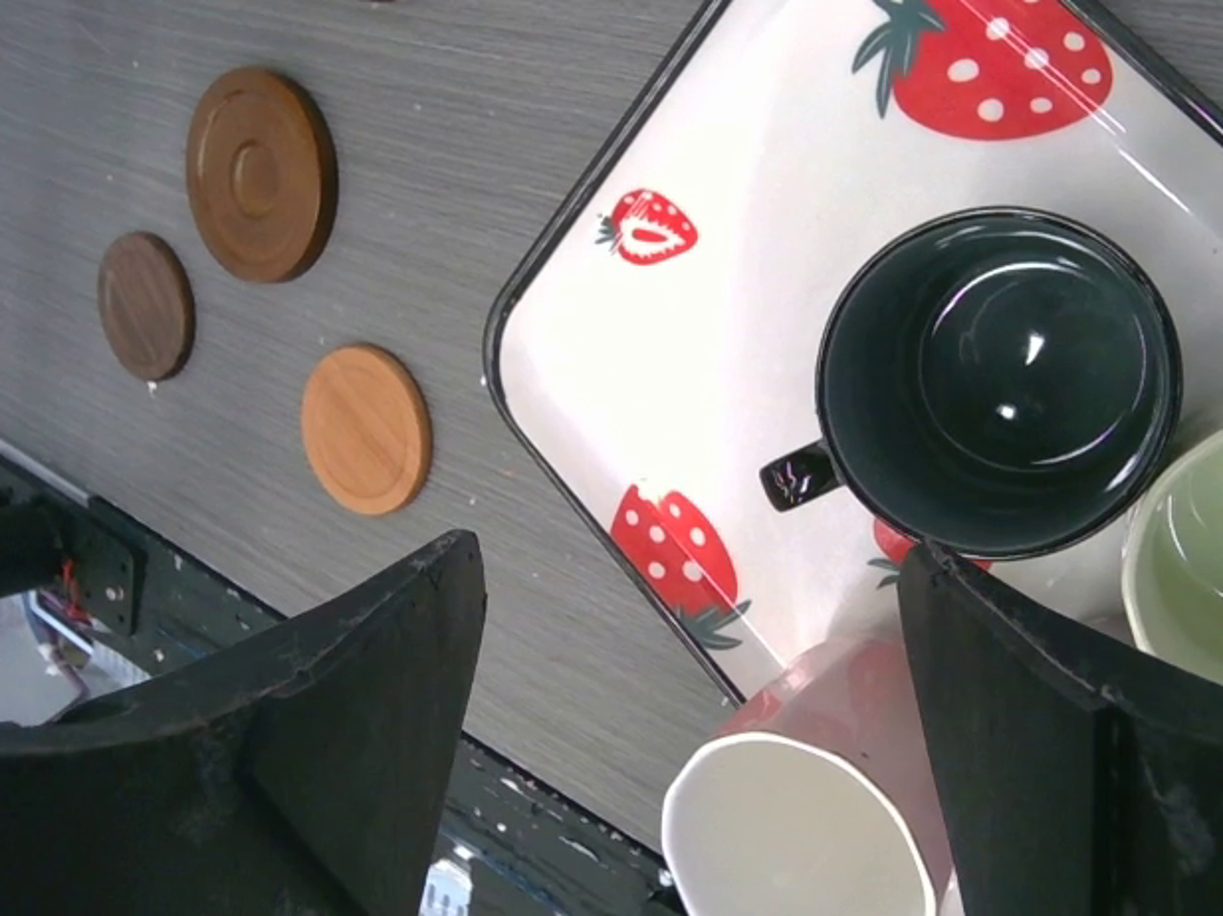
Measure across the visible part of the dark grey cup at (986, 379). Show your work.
Real size ≈ 9.0 cm
Endpoints: (822, 339), (1175, 425)
Apparent size = √((1175 − 822)² + (425 − 339)²) = 363 px
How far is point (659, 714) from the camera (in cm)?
39.7
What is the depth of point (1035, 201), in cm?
28.4
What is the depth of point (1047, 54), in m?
0.27
